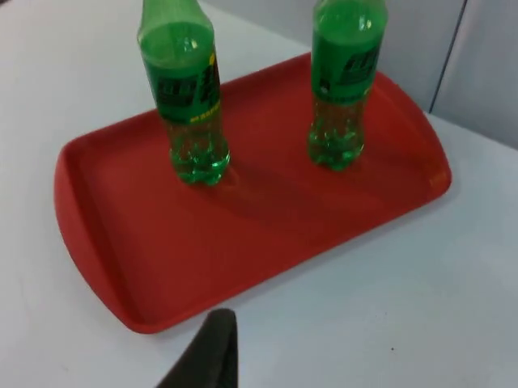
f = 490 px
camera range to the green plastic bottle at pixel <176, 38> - 38.2 cm
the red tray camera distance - 47.3 cm
